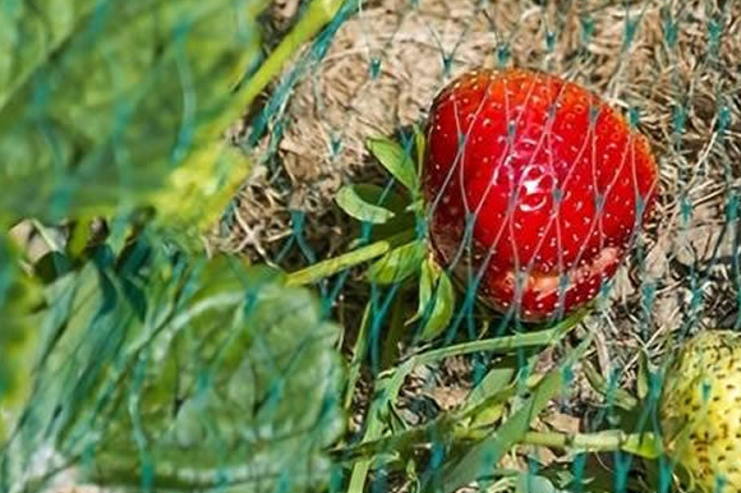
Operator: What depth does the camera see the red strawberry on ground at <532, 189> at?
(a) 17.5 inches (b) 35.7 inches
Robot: (a) 17.5 inches
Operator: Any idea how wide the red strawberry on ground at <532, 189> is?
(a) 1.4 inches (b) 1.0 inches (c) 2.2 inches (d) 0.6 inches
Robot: (a) 1.4 inches
